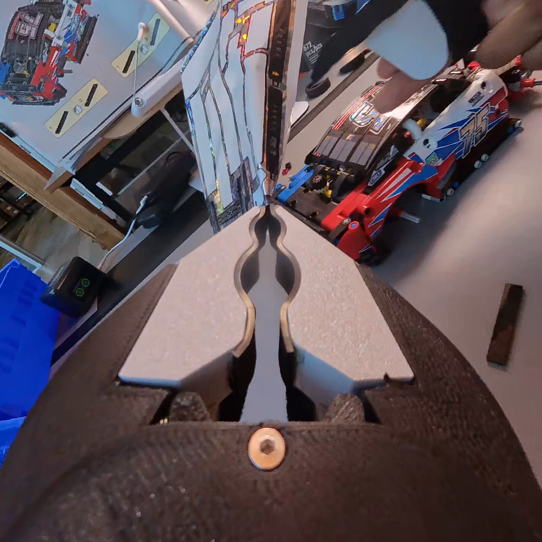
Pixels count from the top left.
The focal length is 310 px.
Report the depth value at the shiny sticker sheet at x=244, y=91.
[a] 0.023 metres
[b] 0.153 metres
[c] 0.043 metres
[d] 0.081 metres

b

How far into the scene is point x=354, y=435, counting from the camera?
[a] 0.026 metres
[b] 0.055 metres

b

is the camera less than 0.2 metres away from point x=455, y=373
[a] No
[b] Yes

b

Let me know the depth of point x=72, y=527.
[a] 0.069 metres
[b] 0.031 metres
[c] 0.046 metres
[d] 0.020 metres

c

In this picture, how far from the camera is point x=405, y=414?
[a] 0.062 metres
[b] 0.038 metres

a

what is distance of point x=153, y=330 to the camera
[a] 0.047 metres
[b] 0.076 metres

b

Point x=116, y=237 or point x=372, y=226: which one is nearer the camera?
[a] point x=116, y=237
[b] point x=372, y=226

b

